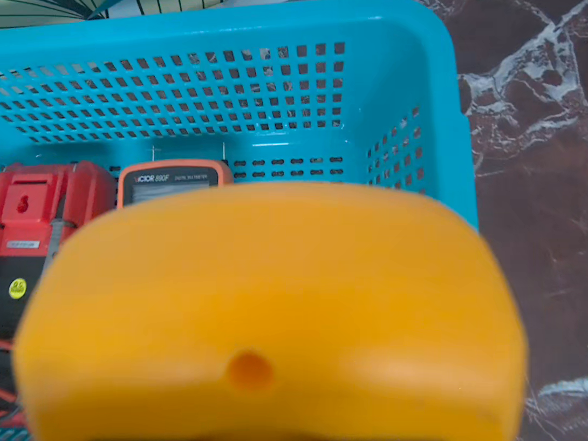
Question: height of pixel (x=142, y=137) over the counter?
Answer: 0.020 m.

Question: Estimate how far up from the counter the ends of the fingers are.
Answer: 0.180 m.

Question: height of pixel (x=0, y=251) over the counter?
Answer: 0.053 m.

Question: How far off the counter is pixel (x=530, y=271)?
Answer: 0.000 m.

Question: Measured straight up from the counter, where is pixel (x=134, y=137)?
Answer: 0.019 m.

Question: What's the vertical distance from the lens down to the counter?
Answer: 0.281 m.

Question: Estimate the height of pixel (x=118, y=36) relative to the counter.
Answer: 0.108 m.

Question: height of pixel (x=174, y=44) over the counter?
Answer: 0.102 m.

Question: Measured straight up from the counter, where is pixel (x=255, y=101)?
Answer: 0.046 m.

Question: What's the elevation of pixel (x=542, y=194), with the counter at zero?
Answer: 0.000 m.

